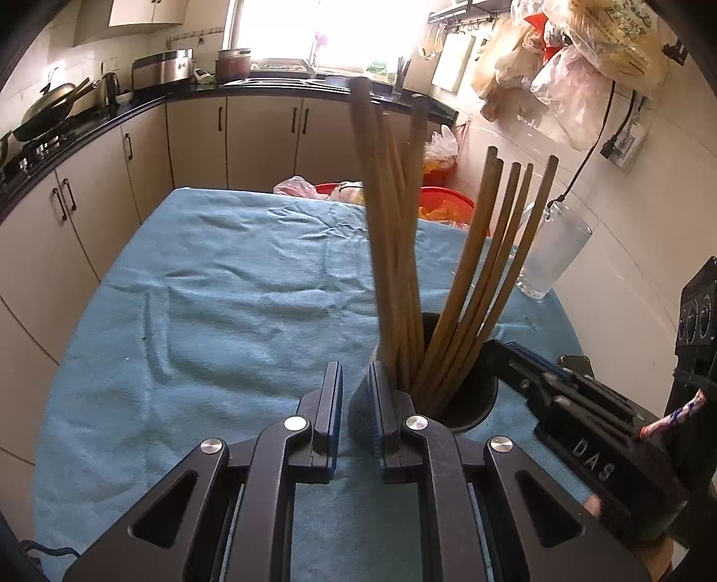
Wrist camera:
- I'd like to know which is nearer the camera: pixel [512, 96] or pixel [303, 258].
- Pixel [303, 258].
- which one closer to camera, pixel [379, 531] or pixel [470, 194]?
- It's pixel [379, 531].
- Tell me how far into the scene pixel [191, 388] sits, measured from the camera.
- 7.8 inches.
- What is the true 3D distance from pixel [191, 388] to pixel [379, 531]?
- It's about 7.7 inches.
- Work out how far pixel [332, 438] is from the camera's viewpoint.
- About 2.9 inches from the camera.
